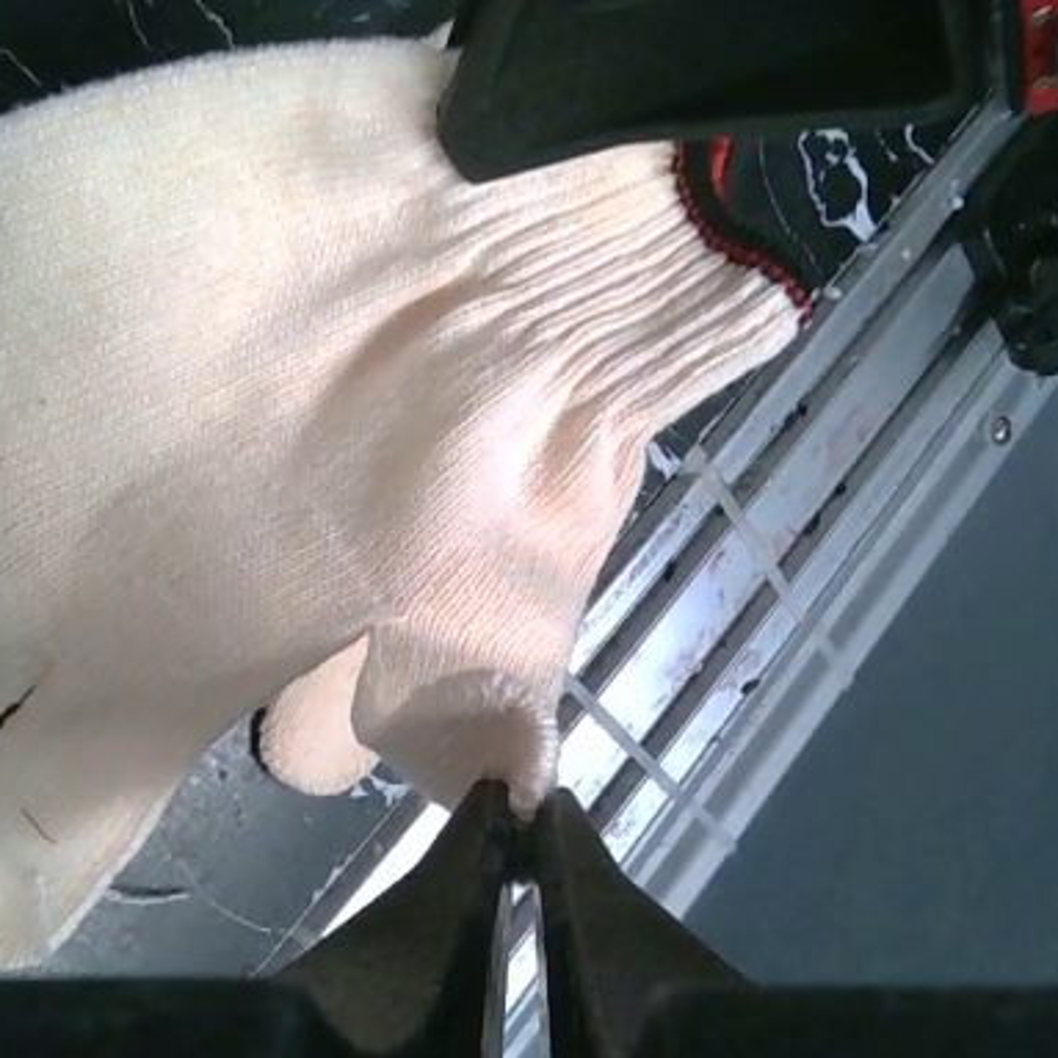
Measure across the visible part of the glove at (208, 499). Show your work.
Actual span: about 13.5 cm
Opposite edges: (81, 92), (298, 783)
Apparent span = sqrt((298 - 81)^2 + (783 - 92)^2) = 724 px
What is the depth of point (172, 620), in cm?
18.2
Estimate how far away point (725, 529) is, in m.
0.306
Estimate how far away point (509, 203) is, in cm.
18.2
